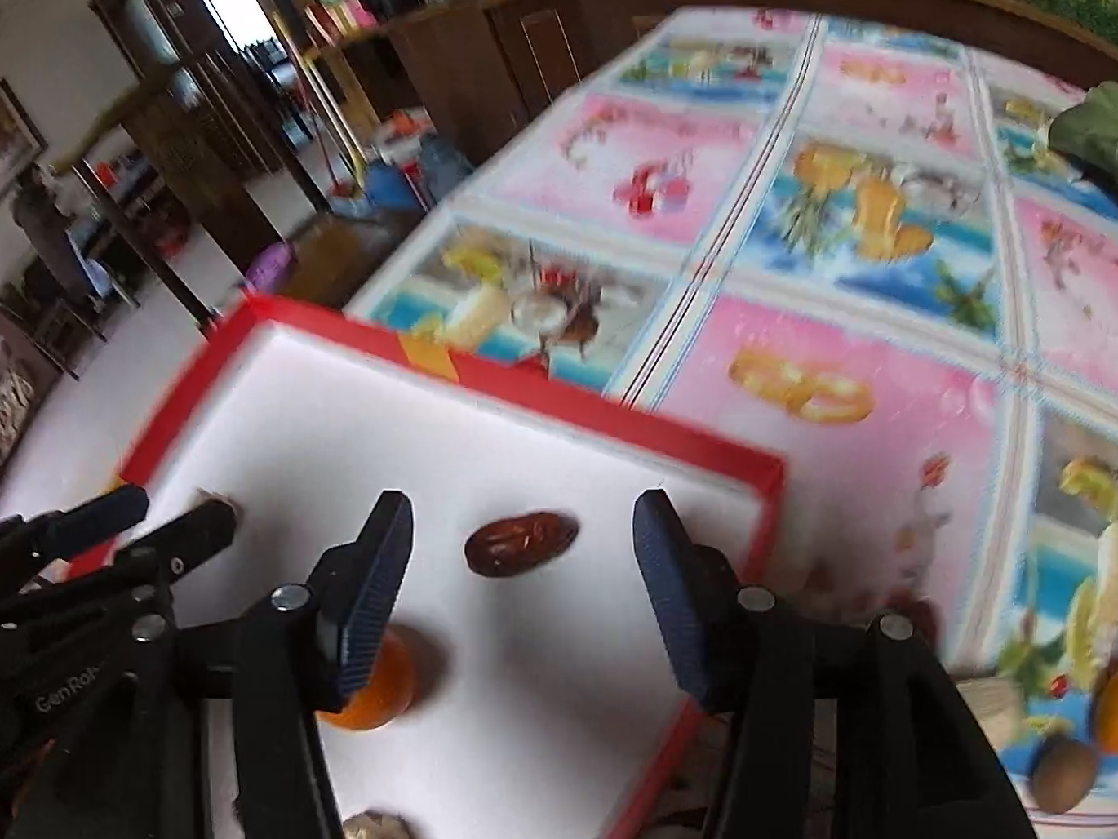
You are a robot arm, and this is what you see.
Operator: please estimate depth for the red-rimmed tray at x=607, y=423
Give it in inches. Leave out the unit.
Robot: 6
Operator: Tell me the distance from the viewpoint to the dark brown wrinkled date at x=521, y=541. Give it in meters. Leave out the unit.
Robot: 0.14
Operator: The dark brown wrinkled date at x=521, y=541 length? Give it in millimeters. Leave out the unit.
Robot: 35
